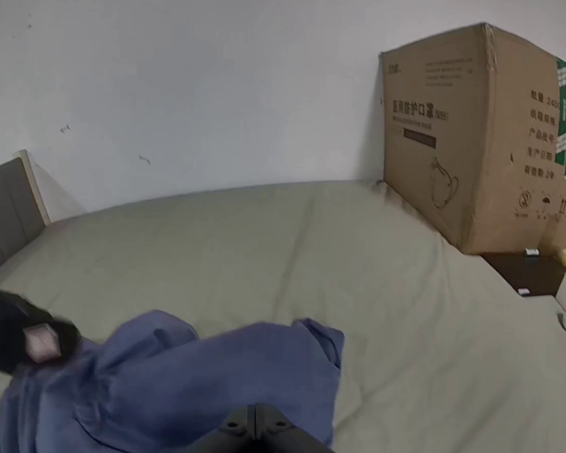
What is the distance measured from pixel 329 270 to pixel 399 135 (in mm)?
639

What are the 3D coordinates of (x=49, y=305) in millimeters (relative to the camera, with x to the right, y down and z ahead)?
(-502, 147, 473)

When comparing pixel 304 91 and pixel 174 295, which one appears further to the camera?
pixel 304 91

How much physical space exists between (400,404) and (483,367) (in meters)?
0.145

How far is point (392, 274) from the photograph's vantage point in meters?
0.512

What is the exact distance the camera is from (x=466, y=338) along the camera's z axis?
1.171 feet

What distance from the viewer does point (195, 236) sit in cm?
71.2

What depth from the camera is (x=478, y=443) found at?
210mm

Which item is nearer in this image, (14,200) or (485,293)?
(485,293)

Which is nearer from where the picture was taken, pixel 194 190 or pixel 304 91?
pixel 304 91

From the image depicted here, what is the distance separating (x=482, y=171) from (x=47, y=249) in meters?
1.249

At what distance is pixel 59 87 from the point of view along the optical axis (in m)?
0.893

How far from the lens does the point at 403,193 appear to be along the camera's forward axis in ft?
3.093

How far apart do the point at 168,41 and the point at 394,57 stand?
772 millimetres

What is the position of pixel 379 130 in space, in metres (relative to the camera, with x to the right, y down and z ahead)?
(0.371, -0.379, 1.069)

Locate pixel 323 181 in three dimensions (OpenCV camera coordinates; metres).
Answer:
(0.154, -0.174, 1.105)

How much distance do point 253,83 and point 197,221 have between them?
554 mm

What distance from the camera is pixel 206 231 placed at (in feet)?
2.431

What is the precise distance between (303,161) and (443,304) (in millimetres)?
794

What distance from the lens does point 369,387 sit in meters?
0.298

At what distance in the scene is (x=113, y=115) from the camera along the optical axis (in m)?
0.979
